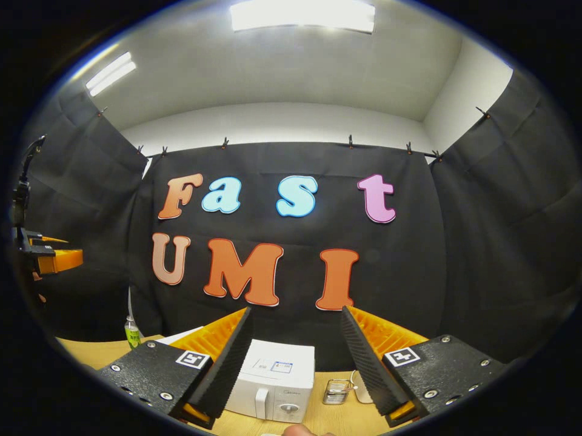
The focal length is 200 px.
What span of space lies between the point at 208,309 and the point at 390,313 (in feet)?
2.545

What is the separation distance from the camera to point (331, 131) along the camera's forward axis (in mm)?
1701

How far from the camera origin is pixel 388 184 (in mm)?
819

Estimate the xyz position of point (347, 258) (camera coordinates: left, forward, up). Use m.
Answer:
(-0.219, 0.721, -0.179)

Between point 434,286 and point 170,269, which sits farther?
point 170,269

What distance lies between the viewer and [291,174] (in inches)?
35.33

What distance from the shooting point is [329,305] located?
665 mm

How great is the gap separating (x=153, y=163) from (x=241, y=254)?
41.73 inches

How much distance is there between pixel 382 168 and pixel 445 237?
50.3cm

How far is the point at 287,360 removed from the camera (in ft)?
1.282

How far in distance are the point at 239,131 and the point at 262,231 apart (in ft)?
4.912

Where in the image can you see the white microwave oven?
(277, 380)

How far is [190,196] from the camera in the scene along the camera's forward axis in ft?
3.046

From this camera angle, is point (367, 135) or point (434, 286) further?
point (367, 135)

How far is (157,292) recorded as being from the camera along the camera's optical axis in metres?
0.753

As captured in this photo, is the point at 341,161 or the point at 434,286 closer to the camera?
the point at 434,286

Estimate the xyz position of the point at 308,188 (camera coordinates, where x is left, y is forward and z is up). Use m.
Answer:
(-0.077, 0.852, 0.152)

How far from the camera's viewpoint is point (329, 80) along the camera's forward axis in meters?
1.520
